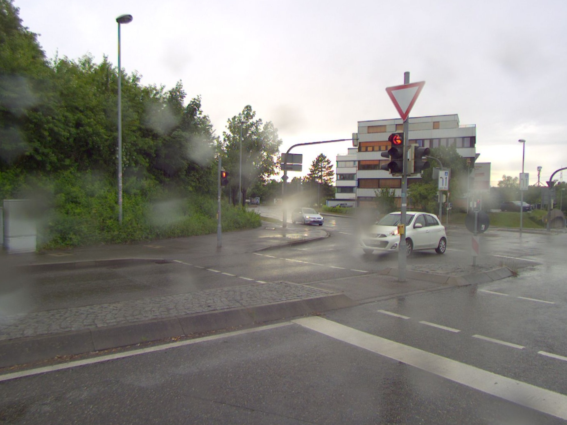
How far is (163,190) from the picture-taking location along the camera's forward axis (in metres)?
21.7

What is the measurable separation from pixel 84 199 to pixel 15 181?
235cm

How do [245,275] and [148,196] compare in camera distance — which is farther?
[148,196]

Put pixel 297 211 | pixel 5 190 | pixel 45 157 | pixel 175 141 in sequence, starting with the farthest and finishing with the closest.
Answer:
pixel 297 211 → pixel 175 141 → pixel 45 157 → pixel 5 190

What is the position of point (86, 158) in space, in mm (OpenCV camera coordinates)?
(-8707, -2289, 17141)

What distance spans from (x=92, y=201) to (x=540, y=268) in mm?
14167

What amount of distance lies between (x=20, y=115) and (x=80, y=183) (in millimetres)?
3418

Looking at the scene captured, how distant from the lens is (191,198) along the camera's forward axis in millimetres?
22919

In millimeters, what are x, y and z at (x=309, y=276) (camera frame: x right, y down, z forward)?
(545, 1310, 8663)

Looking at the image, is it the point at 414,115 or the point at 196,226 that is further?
the point at 196,226

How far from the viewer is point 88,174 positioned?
1724 centimetres

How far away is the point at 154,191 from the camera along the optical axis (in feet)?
64.6

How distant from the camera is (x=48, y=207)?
1320cm

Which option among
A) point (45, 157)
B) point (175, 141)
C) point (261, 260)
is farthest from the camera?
point (175, 141)

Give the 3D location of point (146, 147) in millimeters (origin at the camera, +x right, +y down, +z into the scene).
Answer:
(-6979, -3204, 20038)

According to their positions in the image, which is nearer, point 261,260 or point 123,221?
point 261,260

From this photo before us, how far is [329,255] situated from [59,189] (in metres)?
9.95

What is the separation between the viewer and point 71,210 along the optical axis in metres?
13.7

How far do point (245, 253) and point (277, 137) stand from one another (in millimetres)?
36001

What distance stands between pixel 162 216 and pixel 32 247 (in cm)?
641

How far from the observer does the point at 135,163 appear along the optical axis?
2017 centimetres

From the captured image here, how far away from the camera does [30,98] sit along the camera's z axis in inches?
529

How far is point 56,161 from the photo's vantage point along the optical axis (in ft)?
50.8
